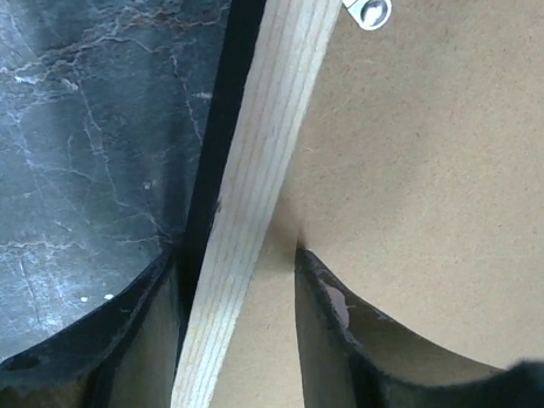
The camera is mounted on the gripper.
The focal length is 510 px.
<question>What's the forward offset of the small metal clip at 367,4 from the fingertips along the tool axis? Report lengths in cm.</question>
<answer>2.0</answer>
<question>Is the gripper pointing at the small metal clip at 367,4 tightly enough, meaning within 3.7 cm?</question>
<answer>no</answer>
